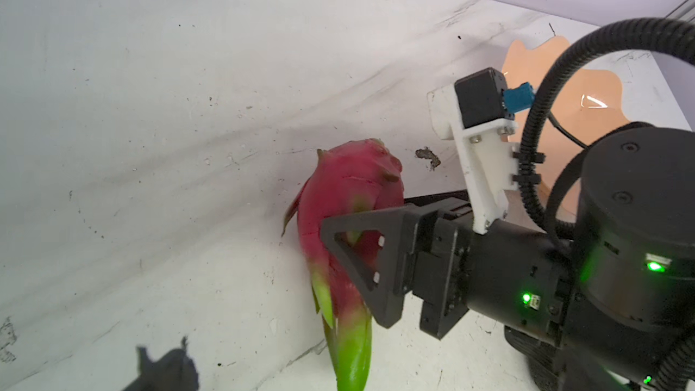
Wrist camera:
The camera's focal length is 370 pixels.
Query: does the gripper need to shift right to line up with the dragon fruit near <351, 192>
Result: no
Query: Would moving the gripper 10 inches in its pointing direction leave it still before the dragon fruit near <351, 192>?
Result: no
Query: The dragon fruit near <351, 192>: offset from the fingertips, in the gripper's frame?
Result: left: 0.9 inches, down: 1.8 inches and forward: 6.4 inches
